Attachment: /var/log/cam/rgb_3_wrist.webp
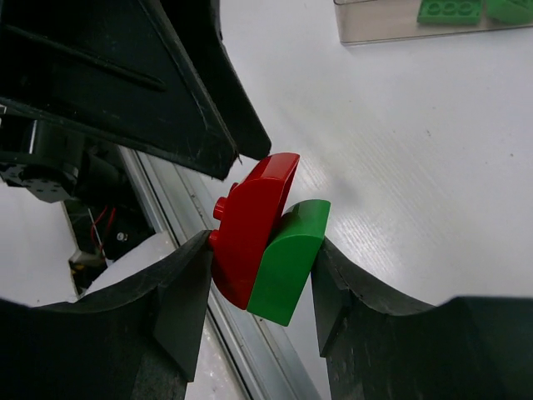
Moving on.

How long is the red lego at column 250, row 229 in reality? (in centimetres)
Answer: About 5.9 cm.
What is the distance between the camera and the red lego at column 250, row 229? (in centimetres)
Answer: About 12.2 cm.
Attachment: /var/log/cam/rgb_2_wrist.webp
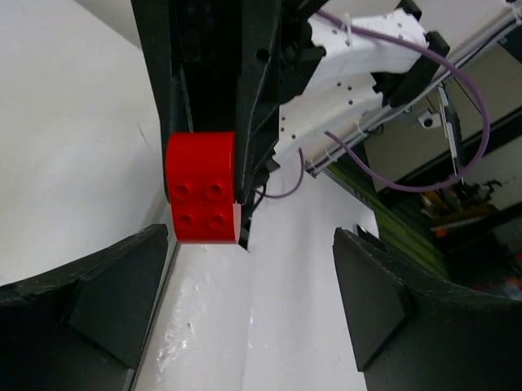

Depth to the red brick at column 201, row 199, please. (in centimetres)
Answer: About 15.5 cm.
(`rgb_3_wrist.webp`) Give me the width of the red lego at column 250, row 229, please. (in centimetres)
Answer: About 2.4 cm.
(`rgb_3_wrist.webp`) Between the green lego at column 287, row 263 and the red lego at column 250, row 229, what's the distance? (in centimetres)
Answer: About 1.9 cm.
